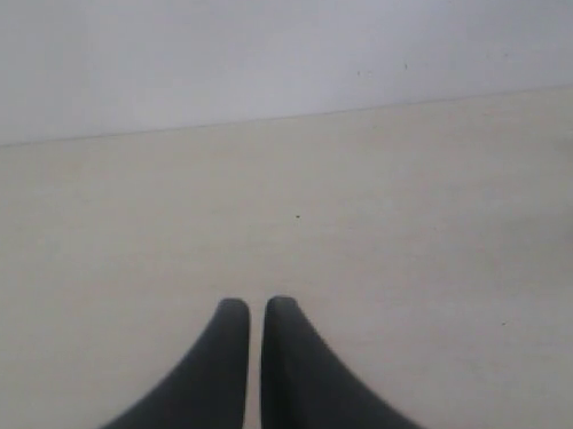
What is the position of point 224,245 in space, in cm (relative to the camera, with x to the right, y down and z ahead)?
(-5.2, 2.6, 46.3)

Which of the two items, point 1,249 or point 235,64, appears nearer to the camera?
point 1,249

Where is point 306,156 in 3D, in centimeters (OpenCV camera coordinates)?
(2.1, -6.0, 58.1)

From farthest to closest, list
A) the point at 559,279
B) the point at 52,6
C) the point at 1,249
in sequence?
1. the point at 52,6
2. the point at 1,249
3. the point at 559,279

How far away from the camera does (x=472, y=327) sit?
1.206 feet

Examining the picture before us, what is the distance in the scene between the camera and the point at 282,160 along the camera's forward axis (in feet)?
1.898

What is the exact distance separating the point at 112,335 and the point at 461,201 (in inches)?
11.93

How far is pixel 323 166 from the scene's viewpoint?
0.560 m

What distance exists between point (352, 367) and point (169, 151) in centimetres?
35.9

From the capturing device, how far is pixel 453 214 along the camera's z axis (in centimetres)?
47.5

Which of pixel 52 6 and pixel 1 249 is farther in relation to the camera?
pixel 52 6

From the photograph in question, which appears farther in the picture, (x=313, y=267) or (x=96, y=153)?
(x=96, y=153)

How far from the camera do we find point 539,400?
1.043 feet

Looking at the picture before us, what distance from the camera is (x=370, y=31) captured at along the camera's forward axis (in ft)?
1.972

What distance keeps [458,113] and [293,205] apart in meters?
0.251

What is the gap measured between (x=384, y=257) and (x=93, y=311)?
22.0 cm

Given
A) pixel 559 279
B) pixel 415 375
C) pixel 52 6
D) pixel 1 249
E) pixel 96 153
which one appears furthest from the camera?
pixel 96 153

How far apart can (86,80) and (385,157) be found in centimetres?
33.2

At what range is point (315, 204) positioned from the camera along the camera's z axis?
1.652 ft

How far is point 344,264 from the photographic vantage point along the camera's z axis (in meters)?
0.430

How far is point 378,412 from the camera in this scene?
7.4cm

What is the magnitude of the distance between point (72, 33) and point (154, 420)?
1.928ft

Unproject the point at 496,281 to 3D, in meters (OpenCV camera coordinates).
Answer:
(0.146, 0.047, 0.402)
